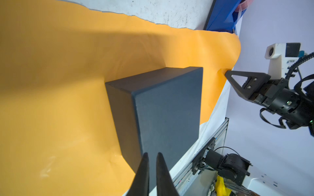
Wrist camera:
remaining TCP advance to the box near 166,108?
Approx. 5.0 cm.
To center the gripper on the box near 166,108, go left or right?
Right.
